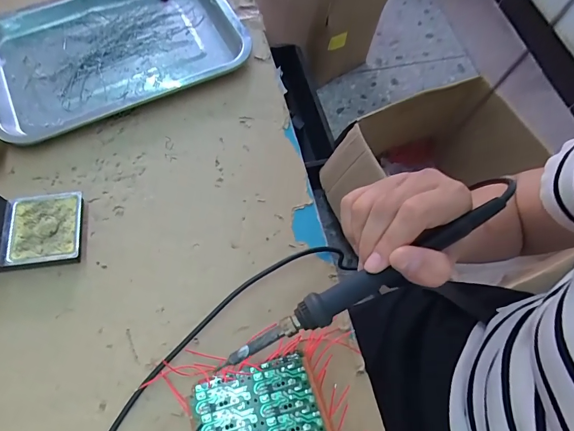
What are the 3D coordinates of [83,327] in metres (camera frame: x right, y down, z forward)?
(-0.184, 0.101, 0.305)

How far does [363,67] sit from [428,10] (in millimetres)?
611

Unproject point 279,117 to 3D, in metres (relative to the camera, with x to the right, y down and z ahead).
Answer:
(-0.010, -0.110, 0.416)

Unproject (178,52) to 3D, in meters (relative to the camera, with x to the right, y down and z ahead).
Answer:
(-0.135, -0.201, 0.448)

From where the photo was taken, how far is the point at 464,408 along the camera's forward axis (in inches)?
14.67

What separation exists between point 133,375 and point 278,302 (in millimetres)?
141

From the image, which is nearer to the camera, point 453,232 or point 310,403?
point 453,232

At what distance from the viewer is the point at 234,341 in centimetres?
31.6

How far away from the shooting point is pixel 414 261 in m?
0.221

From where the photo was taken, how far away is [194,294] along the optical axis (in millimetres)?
328

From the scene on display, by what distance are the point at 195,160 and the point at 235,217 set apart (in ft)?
0.262

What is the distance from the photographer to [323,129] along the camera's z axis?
1.187 m

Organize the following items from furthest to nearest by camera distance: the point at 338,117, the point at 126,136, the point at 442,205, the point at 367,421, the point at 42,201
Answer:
the point at 338,117 → the point at 126,136 → the point at 42,201 → the point at 367,421 → the point at 442,205

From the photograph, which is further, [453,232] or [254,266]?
[254,266]

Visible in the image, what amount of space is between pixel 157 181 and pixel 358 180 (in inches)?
27.52

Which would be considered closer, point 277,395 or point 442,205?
point 442,205

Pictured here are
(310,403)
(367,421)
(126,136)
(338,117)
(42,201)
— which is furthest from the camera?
(338,117)

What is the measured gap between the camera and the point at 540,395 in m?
0.310

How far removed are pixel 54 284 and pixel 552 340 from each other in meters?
0.401

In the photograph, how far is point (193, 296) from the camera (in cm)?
32.7

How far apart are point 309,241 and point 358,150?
0.633 meters

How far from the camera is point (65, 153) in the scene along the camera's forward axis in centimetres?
37.8

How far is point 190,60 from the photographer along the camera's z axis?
447 millimetres
